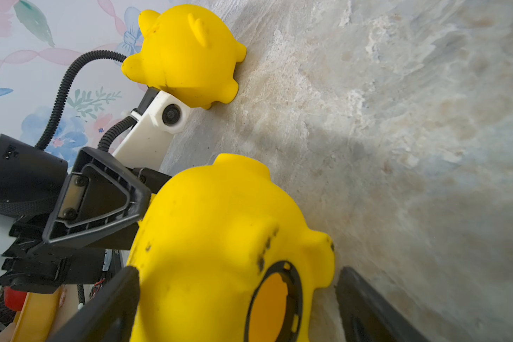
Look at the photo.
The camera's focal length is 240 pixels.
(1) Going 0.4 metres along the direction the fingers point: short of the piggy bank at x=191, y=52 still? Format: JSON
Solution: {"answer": false}
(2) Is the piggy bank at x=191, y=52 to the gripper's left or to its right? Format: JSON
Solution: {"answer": "left"}
